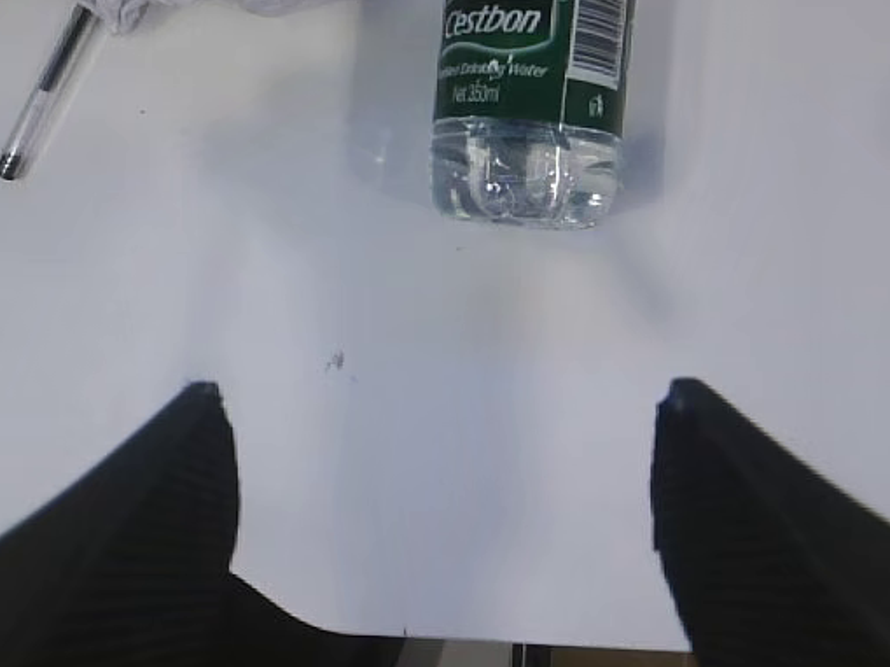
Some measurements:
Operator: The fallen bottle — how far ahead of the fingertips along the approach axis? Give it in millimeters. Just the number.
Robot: 156
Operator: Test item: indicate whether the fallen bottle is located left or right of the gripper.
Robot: right
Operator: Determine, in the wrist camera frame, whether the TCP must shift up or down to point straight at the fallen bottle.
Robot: up
